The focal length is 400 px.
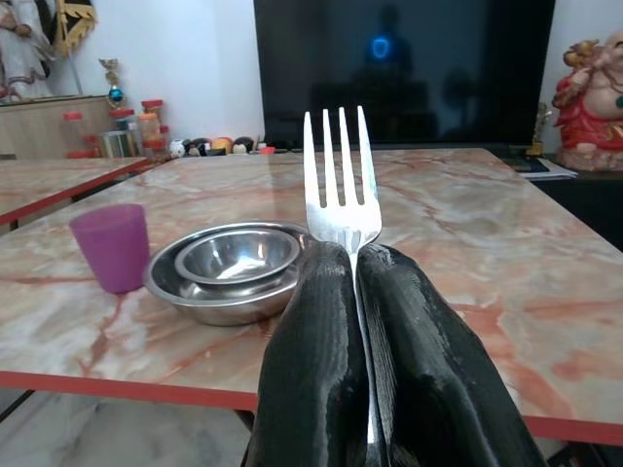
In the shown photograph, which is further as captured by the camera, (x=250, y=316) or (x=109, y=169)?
(x=109, y=169)

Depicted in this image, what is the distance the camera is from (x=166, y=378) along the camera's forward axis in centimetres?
28.6

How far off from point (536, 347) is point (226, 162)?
85.1cm

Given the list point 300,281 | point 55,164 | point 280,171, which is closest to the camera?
point 300,281

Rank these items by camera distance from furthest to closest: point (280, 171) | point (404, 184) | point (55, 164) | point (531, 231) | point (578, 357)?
point (55, 164) → point (280, 171) → point (404, 184) → point (531, 231) → point (578, 357)

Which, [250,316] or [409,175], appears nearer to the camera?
[250,316]

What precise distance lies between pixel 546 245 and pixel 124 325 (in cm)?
45.5

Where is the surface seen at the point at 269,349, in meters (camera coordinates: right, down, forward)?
(-0.007, 0.020, 0.066)

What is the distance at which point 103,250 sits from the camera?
375 millimetres

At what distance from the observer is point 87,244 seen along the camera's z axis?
371 mm

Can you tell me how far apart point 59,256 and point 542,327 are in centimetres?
55.3

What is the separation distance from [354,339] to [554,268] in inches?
16.49

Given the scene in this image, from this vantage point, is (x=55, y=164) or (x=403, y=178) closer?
(x=403, y=178)

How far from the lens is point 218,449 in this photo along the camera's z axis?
1048mm

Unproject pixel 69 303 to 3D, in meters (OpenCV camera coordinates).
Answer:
(-0.246, 0.073, 0.398)

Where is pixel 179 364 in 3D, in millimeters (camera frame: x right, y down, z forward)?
(-101, 102, 300)

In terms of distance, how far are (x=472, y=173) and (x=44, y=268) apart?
0.719 metres

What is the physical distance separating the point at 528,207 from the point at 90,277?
1.921 feet

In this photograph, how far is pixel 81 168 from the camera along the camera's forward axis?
3.487ft

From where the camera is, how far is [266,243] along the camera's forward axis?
403mm

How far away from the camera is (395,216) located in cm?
56.4

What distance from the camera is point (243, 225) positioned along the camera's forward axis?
0.430 metres

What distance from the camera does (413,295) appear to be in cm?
7.0
